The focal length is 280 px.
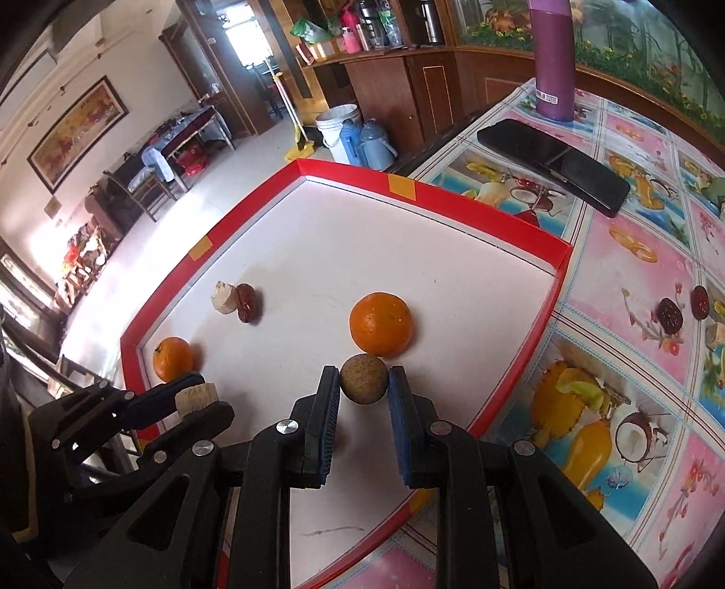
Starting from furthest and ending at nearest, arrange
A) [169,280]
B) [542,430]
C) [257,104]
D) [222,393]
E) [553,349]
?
[257,104], [169,280], [222,393], [553,349], [542,430]

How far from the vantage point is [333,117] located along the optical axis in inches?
59.85

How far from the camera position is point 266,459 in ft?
0.209

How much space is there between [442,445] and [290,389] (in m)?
0.100

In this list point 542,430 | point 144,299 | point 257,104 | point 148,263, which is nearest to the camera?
point 542,430

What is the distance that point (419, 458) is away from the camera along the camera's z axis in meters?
0.071

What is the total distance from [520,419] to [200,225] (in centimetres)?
244.5

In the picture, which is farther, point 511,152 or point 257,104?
point 257,104

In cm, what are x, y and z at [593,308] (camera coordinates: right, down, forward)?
(15.2, 0.4, 13.4)

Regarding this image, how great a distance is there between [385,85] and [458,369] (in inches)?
59.34

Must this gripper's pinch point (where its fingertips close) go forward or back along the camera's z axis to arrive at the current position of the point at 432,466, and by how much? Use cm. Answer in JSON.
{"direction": "back", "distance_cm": 6.1}

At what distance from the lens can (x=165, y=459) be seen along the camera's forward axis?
8.4cm

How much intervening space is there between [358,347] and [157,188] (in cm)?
374.2

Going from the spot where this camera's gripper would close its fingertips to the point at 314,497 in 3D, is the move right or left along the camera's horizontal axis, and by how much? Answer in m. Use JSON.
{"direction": "left", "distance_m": 0.024}

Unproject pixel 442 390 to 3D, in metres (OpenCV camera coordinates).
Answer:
(0.040, 0.043, 0.127)

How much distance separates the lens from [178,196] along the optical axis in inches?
104.55

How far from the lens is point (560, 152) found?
0.653 ft

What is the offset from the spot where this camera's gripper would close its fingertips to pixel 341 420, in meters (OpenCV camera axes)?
(-0.011, 0.023, 0.003)

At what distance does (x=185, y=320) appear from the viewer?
21.2 cm

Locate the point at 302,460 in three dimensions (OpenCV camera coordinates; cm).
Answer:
(-1.6, 4.5, 6.9)

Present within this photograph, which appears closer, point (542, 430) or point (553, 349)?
point (542, 430)

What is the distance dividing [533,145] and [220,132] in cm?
385.9

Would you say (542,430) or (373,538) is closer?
(373,538)

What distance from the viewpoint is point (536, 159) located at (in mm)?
202

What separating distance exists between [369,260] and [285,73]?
223.5 centimetres

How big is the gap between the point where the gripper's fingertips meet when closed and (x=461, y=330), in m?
0.058

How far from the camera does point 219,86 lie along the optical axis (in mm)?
2399
